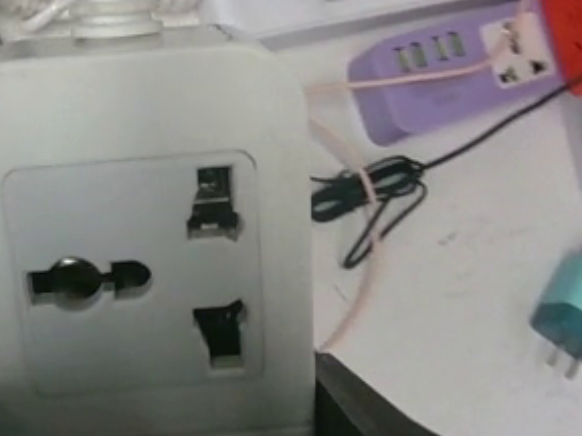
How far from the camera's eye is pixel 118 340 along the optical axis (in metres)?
0.117

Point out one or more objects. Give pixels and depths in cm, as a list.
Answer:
- white plastic power strip (128, 223): 11.3 cm

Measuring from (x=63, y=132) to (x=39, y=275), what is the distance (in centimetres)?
2.0

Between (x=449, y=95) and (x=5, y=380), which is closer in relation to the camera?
(x=5, y=380)

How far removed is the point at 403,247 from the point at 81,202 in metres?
0.364

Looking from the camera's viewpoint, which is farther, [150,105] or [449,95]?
[449,95]

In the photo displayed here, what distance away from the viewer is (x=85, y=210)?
0.368 feet

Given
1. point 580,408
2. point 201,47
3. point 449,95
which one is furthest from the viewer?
point 580,408

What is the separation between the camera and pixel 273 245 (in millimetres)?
118

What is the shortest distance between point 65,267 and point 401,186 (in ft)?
1.182

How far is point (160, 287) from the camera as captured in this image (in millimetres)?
116

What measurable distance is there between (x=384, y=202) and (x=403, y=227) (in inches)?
0.66

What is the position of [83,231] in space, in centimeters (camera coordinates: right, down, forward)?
(-2.8, 0.2, 11.3)

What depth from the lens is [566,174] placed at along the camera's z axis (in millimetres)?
504

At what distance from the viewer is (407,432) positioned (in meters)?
0.106

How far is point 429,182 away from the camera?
0.476 m

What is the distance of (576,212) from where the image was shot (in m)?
0.503

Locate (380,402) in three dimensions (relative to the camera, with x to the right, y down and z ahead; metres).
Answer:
(0.011, 0.025, 0.119)
